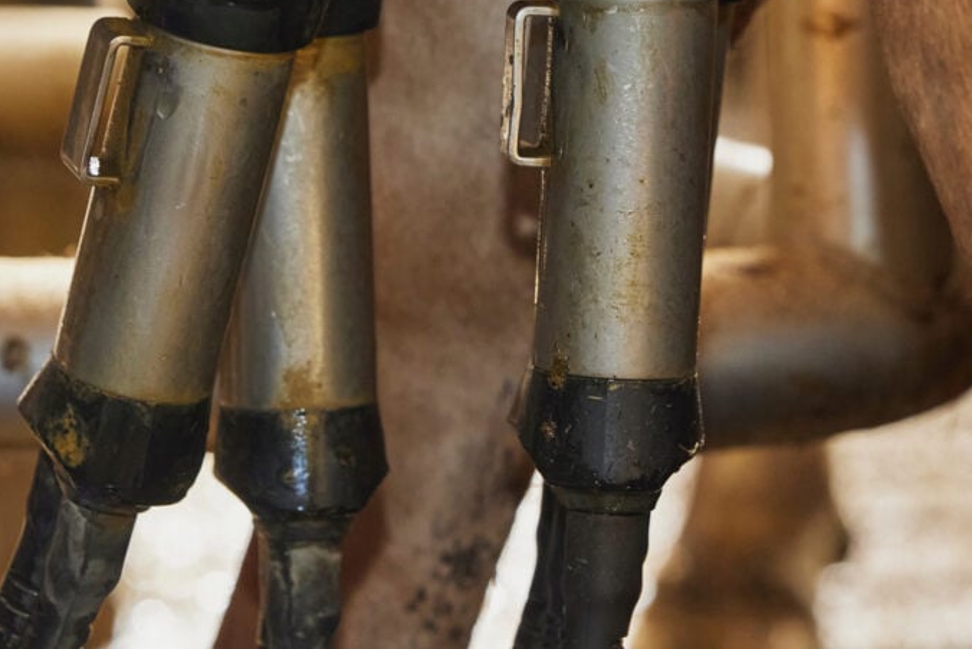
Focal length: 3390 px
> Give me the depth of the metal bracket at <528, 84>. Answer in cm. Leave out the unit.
98.7
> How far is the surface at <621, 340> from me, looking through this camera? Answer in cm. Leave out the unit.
95.9
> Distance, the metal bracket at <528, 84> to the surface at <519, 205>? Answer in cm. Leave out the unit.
25.6
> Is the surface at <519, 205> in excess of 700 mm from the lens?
Yes
